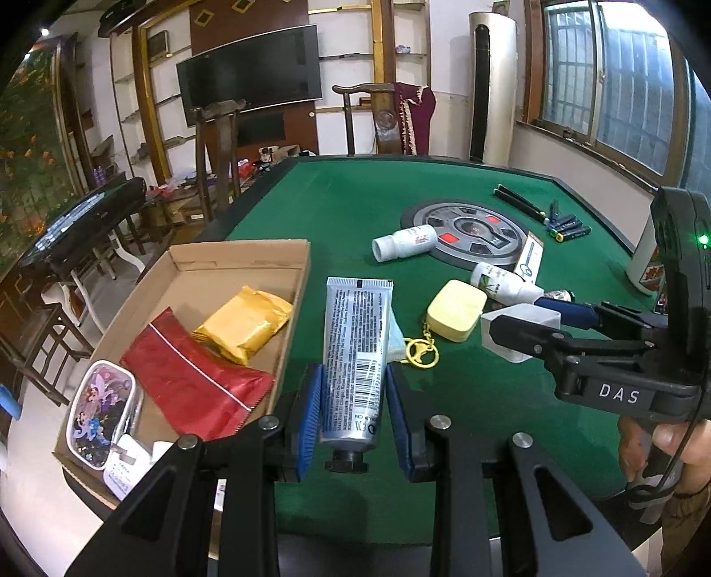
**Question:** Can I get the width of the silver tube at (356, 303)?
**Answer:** Approximately 2.5 centimeters.

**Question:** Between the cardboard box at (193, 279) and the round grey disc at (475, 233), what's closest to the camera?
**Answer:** The cardboard box.

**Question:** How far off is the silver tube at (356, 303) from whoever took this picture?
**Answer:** Approximately 13.9 centimeters.

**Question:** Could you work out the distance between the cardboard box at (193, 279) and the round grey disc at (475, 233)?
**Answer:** Approximately 40.7 centimeters.

